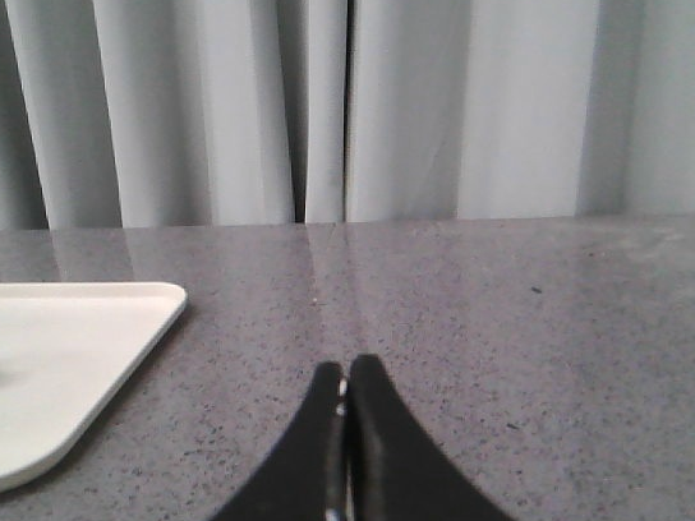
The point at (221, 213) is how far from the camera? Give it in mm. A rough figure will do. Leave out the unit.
682
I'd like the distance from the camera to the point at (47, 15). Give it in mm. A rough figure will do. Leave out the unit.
623
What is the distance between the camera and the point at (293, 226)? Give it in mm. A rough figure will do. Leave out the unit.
645
